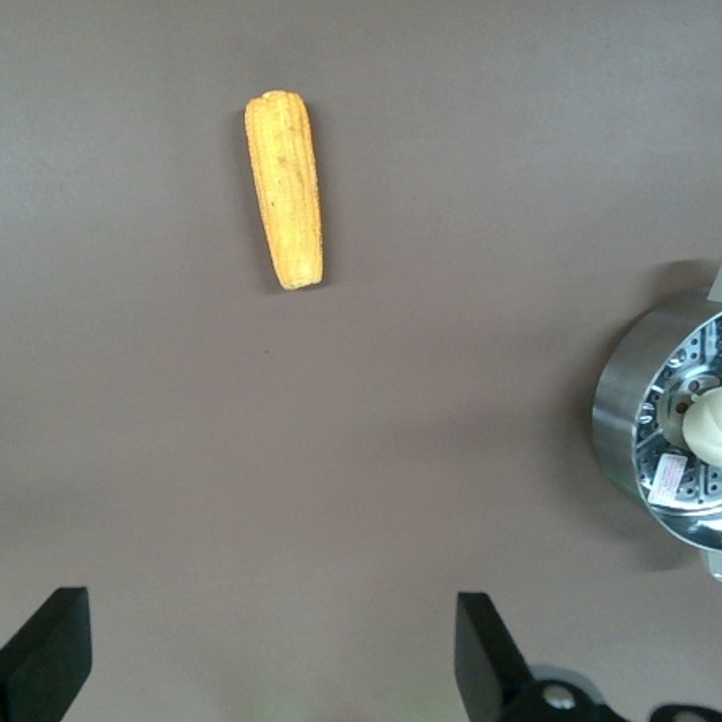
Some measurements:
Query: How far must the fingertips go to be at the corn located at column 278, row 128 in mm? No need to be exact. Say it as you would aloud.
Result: four hundred twelve millimetres
